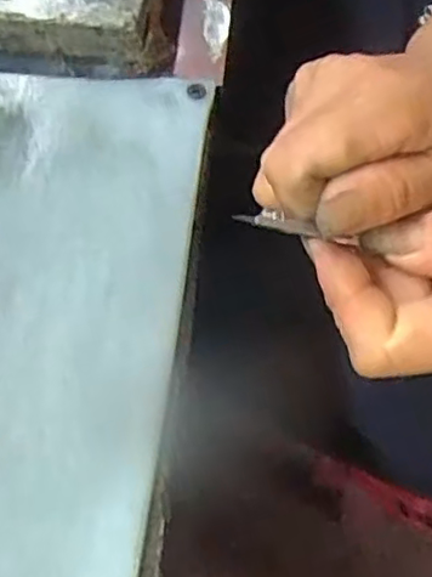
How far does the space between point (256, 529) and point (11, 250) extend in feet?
2.210

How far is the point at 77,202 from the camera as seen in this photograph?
0.260m

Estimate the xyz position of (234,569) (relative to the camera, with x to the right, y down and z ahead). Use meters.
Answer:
(0.022, 0.301, 0.846)

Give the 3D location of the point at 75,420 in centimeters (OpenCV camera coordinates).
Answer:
(-4.4, 4.1, 24.2)

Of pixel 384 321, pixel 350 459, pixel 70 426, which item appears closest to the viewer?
pixel 384 321

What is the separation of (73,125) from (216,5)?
0.253 feet

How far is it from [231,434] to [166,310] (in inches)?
24.70

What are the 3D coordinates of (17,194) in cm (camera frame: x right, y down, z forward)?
(-7.1, -3.4, 26.3)

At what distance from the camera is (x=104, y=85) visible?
0.270 meters

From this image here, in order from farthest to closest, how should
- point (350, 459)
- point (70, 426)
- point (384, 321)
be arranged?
1. point (350, 459)
2. point (70, 426)
3. point (384, 321)

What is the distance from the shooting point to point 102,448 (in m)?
0.241

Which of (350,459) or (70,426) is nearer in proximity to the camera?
(70,426)

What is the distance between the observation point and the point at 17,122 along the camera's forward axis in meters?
0.270

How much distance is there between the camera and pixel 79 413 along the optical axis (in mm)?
242

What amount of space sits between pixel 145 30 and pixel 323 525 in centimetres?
72.7

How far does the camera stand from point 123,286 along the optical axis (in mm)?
250

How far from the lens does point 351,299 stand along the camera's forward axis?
0.726 ft

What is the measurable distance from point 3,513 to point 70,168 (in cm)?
11.5

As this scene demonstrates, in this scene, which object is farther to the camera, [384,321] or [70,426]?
[70,426]

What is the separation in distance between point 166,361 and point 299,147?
0.084m

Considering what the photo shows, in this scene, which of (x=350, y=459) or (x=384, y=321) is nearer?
(x=384, y=321)

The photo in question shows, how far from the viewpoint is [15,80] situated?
27.5 centimetres

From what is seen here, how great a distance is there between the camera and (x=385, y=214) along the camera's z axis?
0.748 ft
